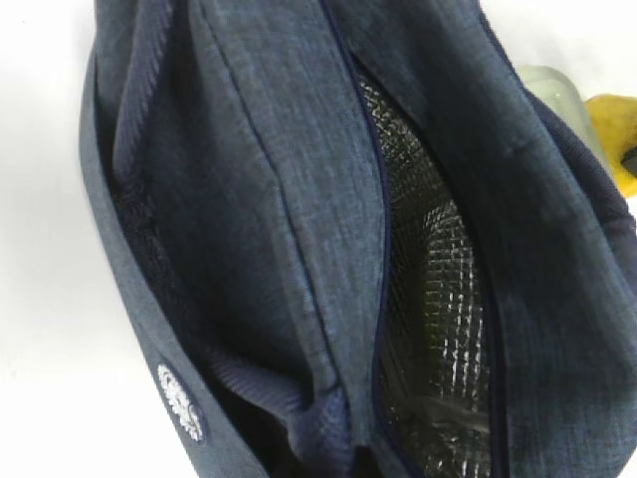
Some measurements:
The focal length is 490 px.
How far is the surface at (99, 374) from where the picture was taken?
A. 50.0 cm
B. 26.3 cm
B.

Tell me the distance from the camera to the surface at (137, 349).
A. 27.0 cm
B. 53.5 cm
C. 105.7 cm
A.

How far is the surface at (137, 349) from the surface at (99, 374)?
A. 2.3 cm
B. 1.1 cm
A.

Estimate the real-world distance between the surface at (77, 396) and the surface at (48, 121).
A. 83.5 cm
B. 47.4 cm
C. 15.3 cm
D. 26.9 cm
C.

Camera-to-surface at (16, 319) range?
A. 25.8 cm
B. 56.0 cm
C. 11.9 cm
D. 121.5 cm
A.

I'd like the distance from the camera to the surface at (69, 222).
A. 13.3 cm
B. 27.4 cm
C. 6.5 cm
D. 56.5 cm
B.

The surface at (69, 222) and the surface at (29, 91): distance?
A. 14.4 cm
B. 4.4 cm
C. 8.0 cm
C.

distance camera the surface at (48, 121)
A. 3.2 cm
B. 28.1 cm
C. 6.6 cm
D. 13.6 cm
B.

